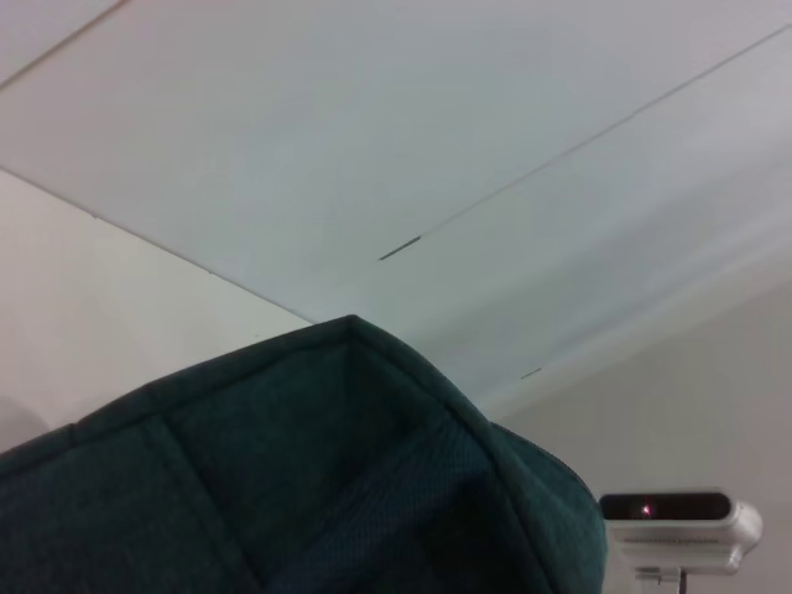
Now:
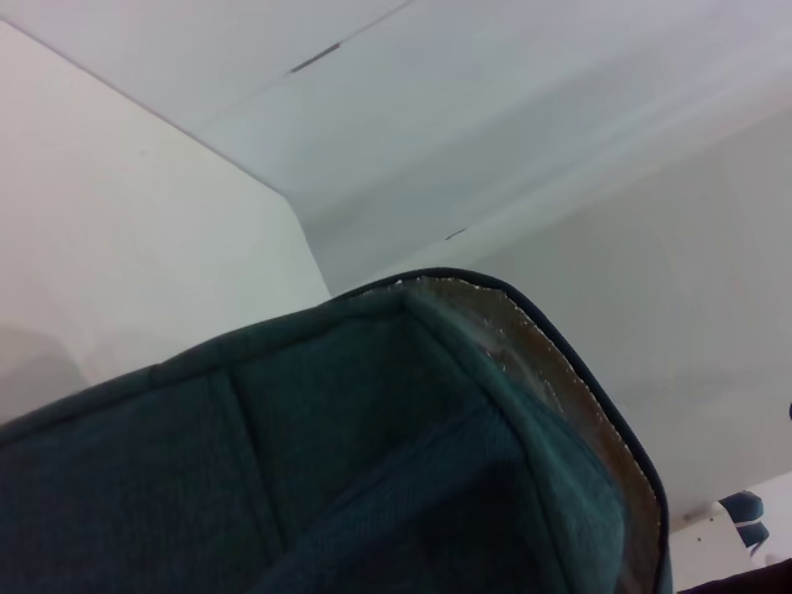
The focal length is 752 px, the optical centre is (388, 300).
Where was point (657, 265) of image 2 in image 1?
[735, 401]
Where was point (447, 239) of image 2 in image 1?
[522, 378]
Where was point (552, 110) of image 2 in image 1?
[612, 269]
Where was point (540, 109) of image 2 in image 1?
[600, 269]
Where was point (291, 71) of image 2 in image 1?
[378, 260]
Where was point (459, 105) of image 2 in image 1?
[525, 272]
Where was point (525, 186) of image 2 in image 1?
[594, 330]
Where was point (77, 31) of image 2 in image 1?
[215, 250]
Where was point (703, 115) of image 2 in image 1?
[765, 261]
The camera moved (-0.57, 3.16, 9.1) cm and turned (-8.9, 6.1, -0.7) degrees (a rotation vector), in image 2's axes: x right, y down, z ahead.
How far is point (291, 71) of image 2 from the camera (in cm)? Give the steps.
Match in image 1: (378, 260)
Lens distortion: small
With the camera's turn undone = (378, 260) rotated by (8.9, -6.1, 0.7) degrees = (298, 139)
Shift in y = 139 - 71 = 68 px
Pixels from centre = 139 - 300 = -161 px
Depth = (focal length × move down - pixels from centre × move ahead) / shift = (752 × 3.16 - (-161) × 9.1) / 68 = (2376.32 - (-1465.1)) / 68 = 3841.42 / 68 = 56.5 cm
